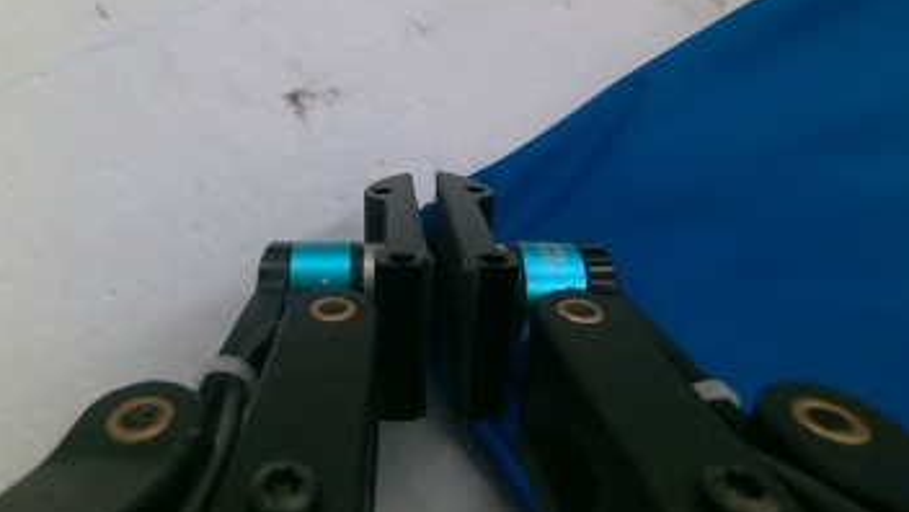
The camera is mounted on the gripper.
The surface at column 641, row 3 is 0.0 centimetres above the work surface.
